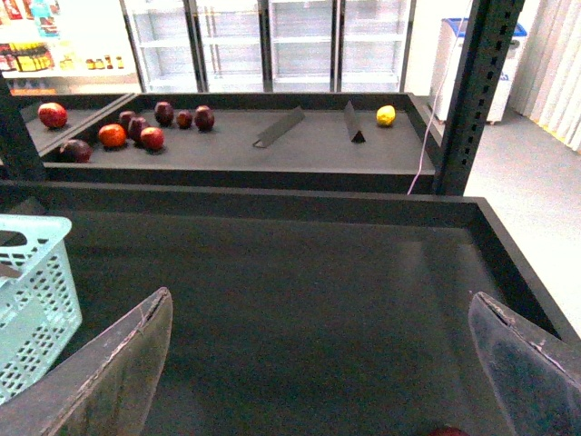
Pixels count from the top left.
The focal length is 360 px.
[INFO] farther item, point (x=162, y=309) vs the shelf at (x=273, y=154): The shelf at (x=273, y=154)
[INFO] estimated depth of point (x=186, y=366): 528 mm
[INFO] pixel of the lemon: (x=386, y=114)
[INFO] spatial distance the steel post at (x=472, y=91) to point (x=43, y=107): 1574 mm
